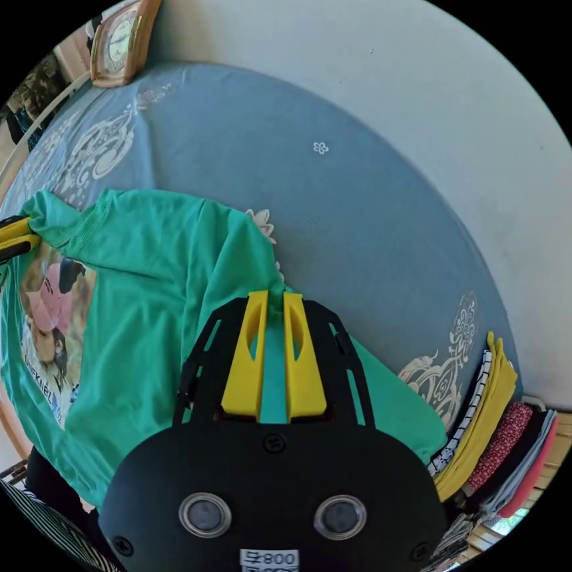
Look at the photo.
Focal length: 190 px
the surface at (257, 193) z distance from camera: 190 mm.
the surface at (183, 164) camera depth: 180 mm.
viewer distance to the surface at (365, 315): 195 mm.
